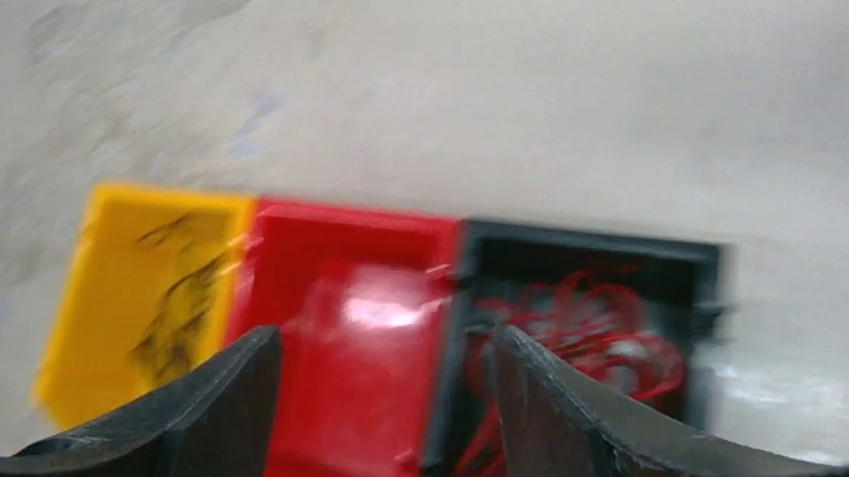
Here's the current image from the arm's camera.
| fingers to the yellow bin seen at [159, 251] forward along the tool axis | 0.193 m. |
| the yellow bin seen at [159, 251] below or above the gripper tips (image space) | Above. |
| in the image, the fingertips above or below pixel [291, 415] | Above. |
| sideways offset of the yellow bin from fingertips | Left by 0.161 m. |
